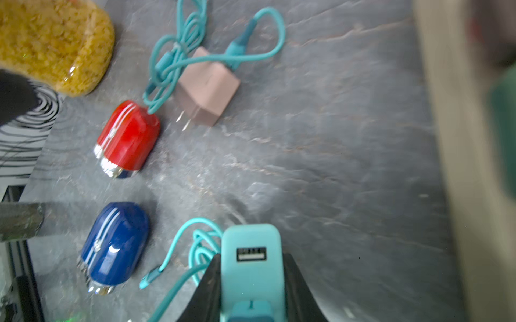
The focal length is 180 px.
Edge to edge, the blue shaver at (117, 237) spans 0.050 m.
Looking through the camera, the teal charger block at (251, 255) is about 0.075 m away.
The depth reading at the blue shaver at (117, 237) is 0.158 m.
